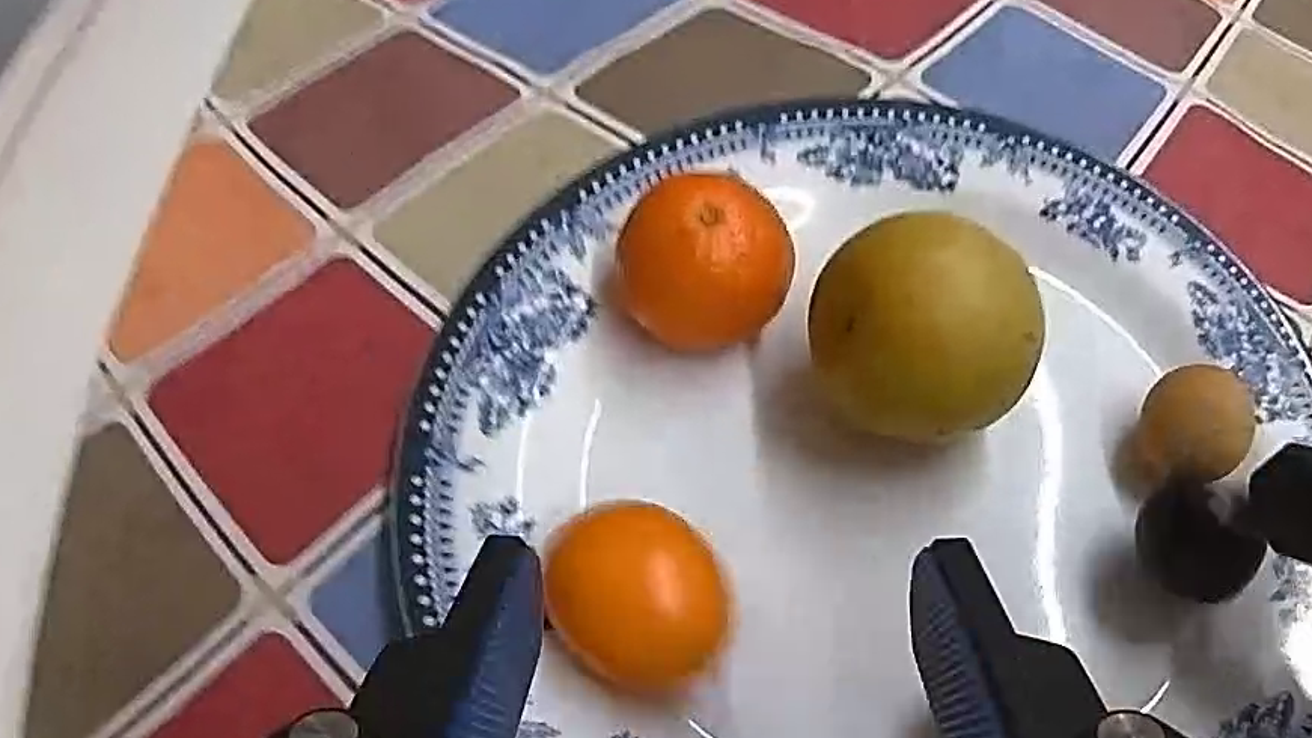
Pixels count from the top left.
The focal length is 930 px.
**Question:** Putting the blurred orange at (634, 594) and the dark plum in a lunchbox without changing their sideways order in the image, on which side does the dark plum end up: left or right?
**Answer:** right

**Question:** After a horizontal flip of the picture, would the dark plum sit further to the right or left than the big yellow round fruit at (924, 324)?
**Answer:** left

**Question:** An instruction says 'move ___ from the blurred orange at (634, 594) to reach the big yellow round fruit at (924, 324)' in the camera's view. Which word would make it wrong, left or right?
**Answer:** left

